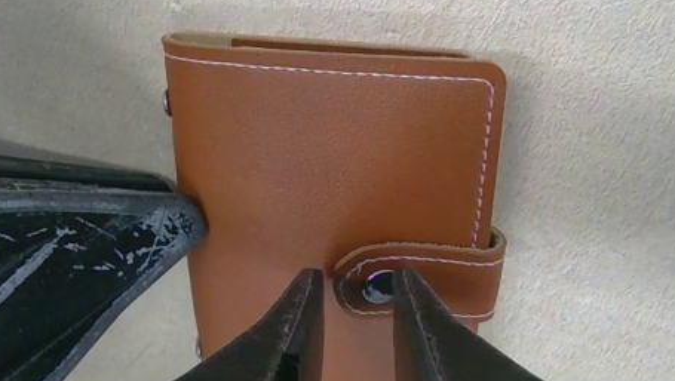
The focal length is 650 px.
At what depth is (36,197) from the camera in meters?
0.131

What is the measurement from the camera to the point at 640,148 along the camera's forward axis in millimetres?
146

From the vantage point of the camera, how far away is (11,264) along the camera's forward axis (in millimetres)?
133

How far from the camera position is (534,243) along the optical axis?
0.162 meters

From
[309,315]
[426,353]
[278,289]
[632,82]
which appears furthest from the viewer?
[278,289]

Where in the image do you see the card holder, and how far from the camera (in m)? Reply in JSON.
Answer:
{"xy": [331, 160], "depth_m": 0.148}

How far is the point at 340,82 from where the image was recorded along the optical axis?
5.51 inches

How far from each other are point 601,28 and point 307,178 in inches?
2.85

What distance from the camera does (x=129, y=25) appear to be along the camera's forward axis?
16.1 centimetres

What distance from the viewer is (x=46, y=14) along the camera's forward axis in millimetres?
164

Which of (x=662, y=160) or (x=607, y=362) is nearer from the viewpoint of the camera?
(x=662, y=160)

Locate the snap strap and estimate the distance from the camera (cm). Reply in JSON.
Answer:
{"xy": [450, 272], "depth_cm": 15.2}

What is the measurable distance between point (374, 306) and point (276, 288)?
2.6cm

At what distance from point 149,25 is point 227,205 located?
4.8 cm

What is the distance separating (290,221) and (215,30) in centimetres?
4.9

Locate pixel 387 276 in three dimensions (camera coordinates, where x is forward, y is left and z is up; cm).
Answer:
(15.4, -1.2, -2.1)

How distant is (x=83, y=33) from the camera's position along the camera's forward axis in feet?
0.539

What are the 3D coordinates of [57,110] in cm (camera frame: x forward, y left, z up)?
(17.6, 7.5, 2.1)

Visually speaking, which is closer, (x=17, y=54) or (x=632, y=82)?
(x=632, y=82)
